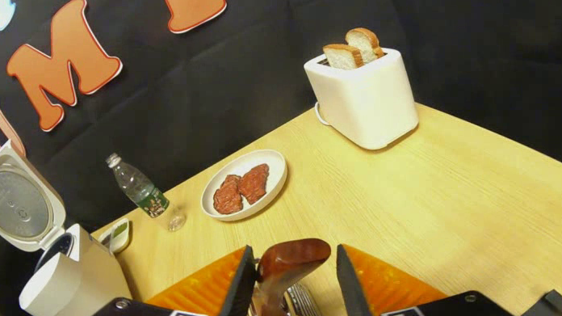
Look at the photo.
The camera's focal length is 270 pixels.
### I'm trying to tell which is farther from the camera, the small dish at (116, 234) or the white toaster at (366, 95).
the small dish

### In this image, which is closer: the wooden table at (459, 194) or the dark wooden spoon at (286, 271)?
the dark wooden spoon

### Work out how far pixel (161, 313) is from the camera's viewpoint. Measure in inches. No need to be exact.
3 in

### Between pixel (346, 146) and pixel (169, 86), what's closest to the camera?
pixel (346, 146)

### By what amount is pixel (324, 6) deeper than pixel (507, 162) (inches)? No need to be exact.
13 in

